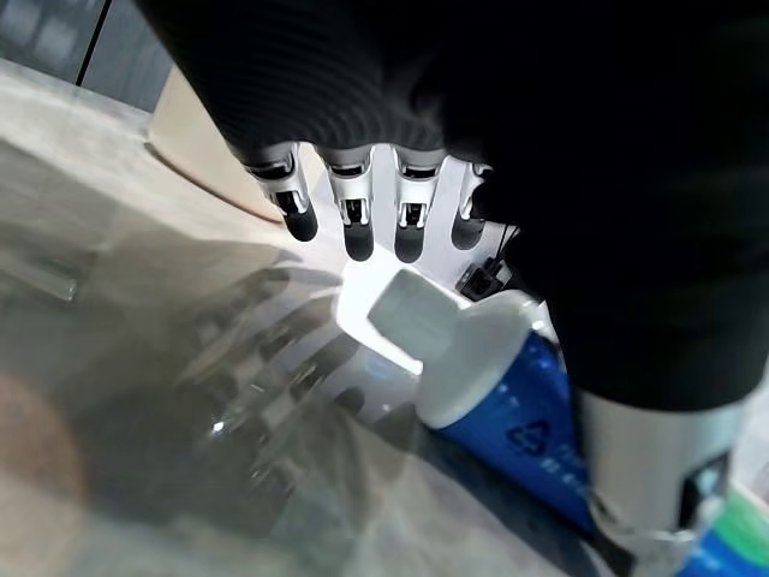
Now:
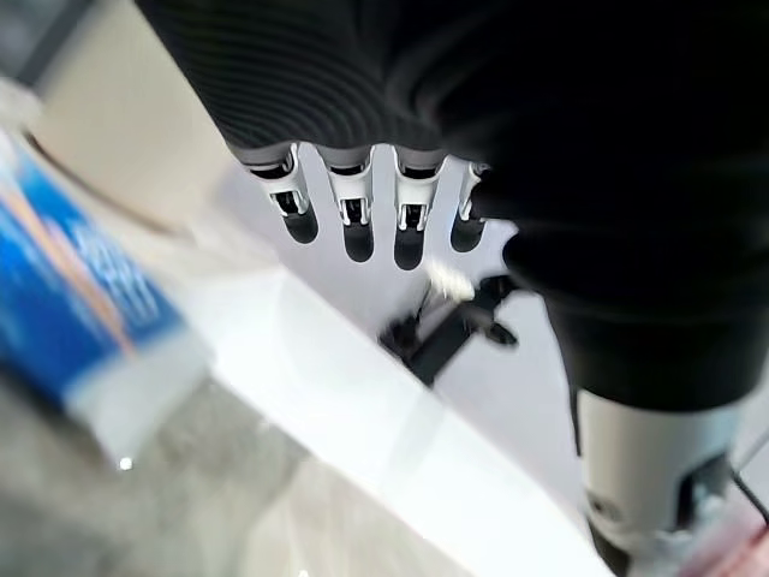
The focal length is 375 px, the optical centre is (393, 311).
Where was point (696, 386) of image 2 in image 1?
on the gripper
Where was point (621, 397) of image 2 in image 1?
on the gripper
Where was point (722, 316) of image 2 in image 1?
on the gripper
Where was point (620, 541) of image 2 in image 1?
on the gripper
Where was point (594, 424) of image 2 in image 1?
on the gripper
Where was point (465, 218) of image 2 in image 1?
on the gripper
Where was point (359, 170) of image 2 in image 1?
on the gripper
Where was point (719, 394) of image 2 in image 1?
on the gripper
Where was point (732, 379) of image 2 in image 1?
on the gripper
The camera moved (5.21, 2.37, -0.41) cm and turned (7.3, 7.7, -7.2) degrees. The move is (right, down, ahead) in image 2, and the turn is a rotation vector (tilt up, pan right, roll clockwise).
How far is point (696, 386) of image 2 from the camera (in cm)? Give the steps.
Same point in image 1: it moves with the camera, so can't triangulate
Depth ≈ 6.2 cm
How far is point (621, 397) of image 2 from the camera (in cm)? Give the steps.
Same point in image 1: it moves with the camera, so can't triangulate
Depth ≈ 6.8 cm
